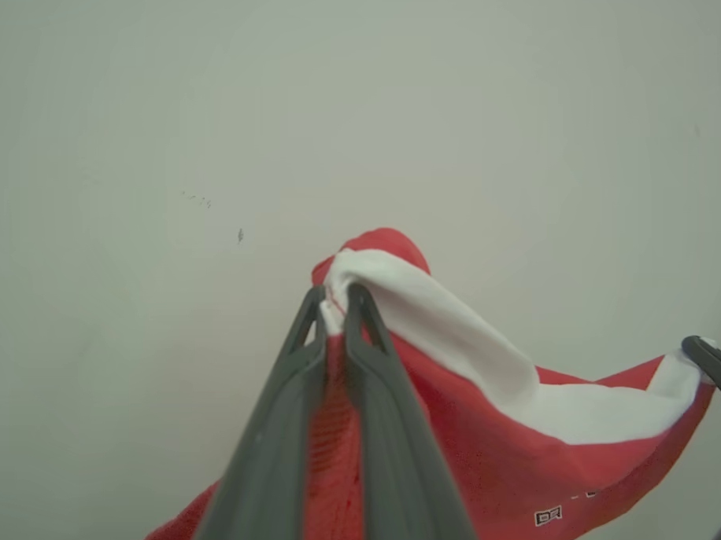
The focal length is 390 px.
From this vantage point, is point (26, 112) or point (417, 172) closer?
point (26, 112)

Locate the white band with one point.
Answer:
[456, 332]

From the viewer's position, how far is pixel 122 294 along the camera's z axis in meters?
0.252

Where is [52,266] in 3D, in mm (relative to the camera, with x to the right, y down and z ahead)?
(-198, -2, 231)

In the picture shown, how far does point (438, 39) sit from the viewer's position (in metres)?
0.293

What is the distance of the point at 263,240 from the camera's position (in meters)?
0.280

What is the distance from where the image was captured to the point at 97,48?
212 mm

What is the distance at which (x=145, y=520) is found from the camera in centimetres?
30.6

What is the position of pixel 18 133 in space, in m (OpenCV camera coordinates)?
(-0.203, -0.081, 0.206)

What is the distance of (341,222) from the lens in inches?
11.80

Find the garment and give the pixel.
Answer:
(496,457)

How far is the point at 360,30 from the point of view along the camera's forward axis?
0.881ft

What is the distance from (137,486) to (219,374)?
11.3cm

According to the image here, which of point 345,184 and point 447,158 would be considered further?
point 447,158

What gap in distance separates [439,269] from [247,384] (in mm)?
189

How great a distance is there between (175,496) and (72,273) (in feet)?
0.664

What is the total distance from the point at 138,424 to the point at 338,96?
286 millimetres

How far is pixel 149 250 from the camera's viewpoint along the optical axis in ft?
0.827

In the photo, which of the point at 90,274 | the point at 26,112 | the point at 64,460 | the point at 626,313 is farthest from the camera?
the point at 626,313
